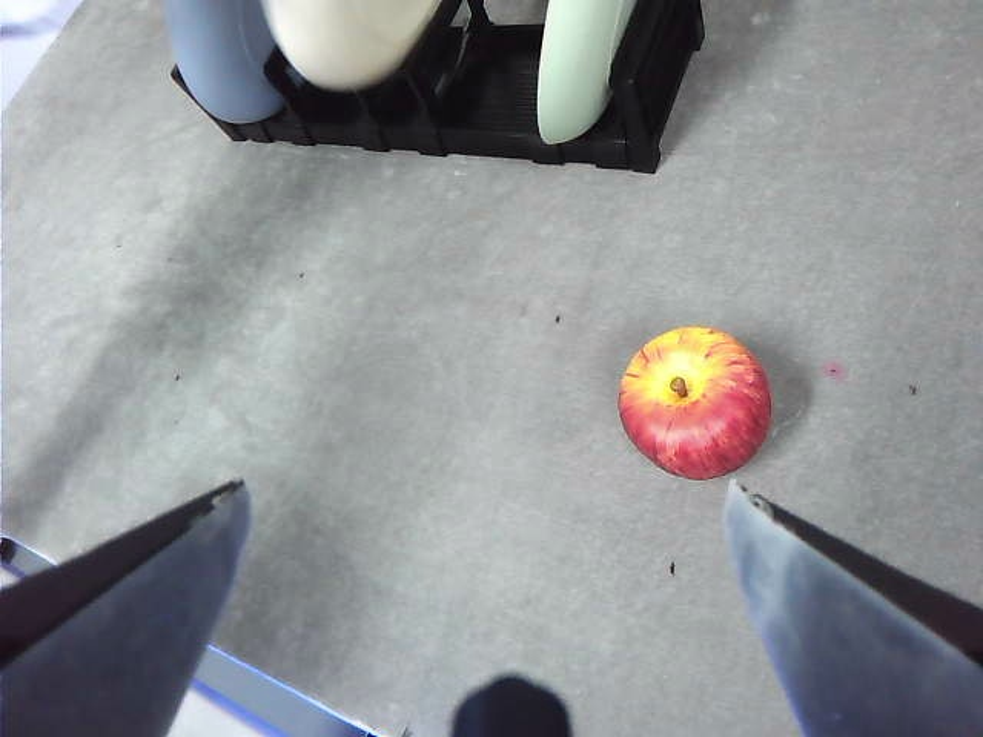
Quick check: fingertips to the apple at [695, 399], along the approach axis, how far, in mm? About 178 mm, forward only.
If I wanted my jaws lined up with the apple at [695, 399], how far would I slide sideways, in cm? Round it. Roughly 9 cm right.
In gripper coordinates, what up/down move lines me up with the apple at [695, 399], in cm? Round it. Shift 6 cm down.
